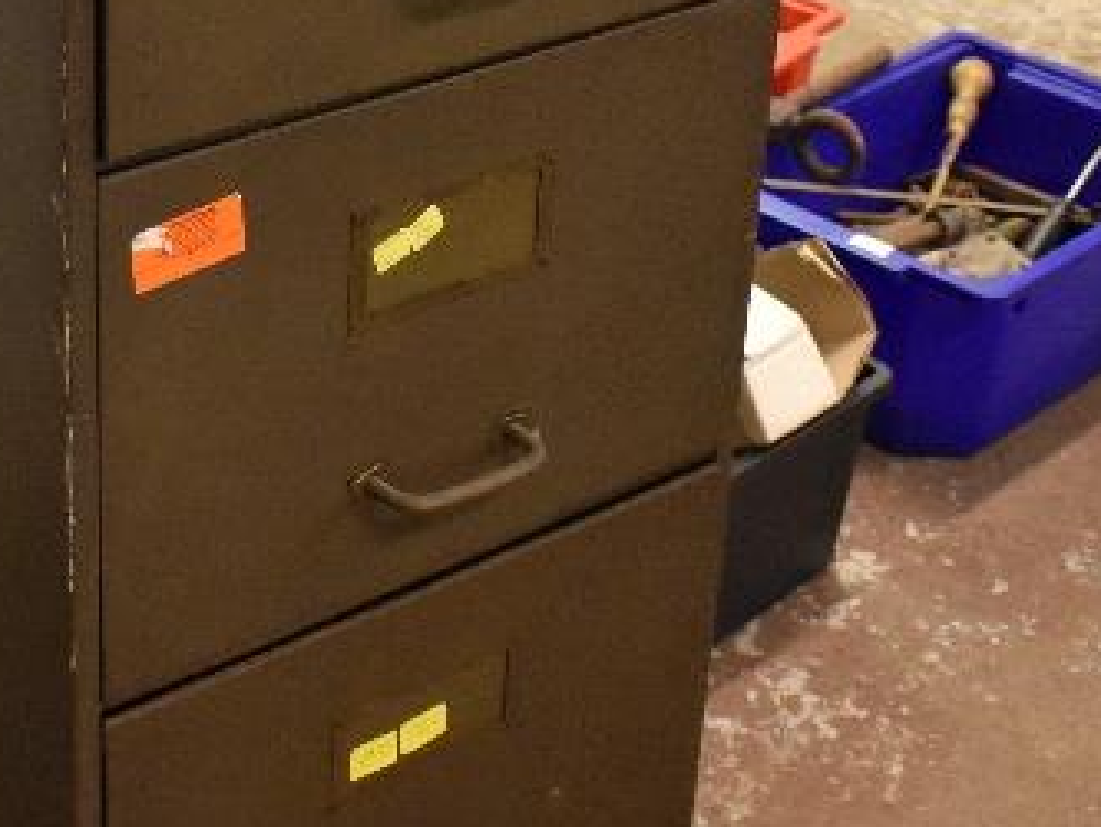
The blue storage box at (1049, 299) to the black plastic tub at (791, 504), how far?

0.33 m

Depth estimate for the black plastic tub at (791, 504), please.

2.49 m

